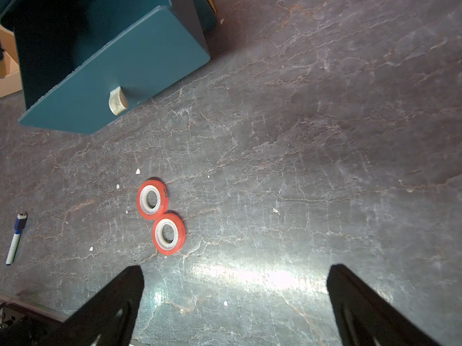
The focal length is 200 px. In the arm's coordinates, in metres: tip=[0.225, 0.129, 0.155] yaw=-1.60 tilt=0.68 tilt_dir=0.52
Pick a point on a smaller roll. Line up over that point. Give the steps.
Smaller roll: pixel (167, 248)
Spot straight below the gripper: (283, 224)
Error right in the image ≈ -0.159 m
Error up in the image ≈ -0.041 m
Image right, in the arm's axes = (cos(yaw), sin(yaw)) = (cos(-1.60), sin(-1.60)) = (-0.029, -1.000)
Image up, in the arm's axes = (-sin(yaw), cos(yaw)) = (1.000, -0.029)
Move = error right × image right + error up × image up = -0.159 × (-0.029, -1.000) + (-0.041) × (1.000, -0.029) = (-0.036, 0.160) m
New position = tip + move = (0.225, 0.129) + (-0.036, 0.160) = (0.189, 0.289) m
Distance to move = √((-0.036)² + 0.160²) = 0.164 m
Lined up to begin with (within 0.02 m)? 0.164 ≥ 0.02, so no
